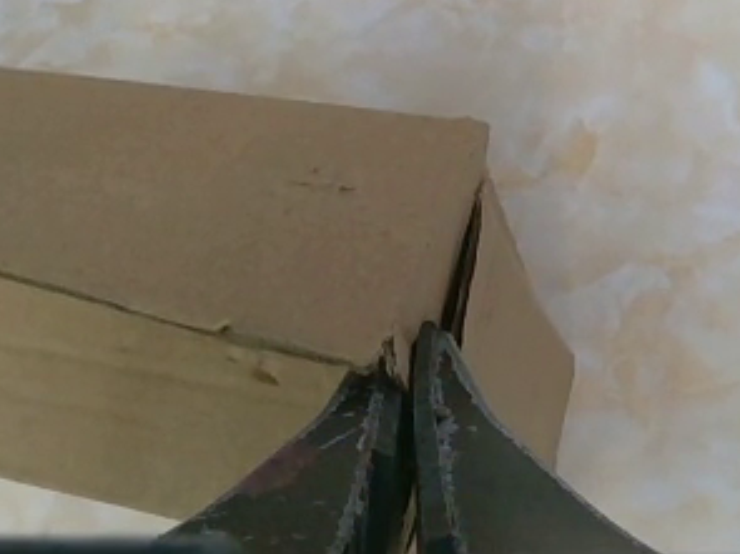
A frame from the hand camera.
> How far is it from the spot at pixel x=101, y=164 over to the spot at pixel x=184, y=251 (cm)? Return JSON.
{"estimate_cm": 3}
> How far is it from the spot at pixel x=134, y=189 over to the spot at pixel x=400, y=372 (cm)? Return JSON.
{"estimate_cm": 6}
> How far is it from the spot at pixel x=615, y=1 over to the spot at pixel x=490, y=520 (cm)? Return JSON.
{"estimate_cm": 30}
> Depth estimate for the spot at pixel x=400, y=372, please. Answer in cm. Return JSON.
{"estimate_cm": 13}
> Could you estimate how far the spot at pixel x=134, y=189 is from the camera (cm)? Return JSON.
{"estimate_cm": 16}
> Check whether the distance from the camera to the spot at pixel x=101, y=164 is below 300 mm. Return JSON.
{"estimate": true}
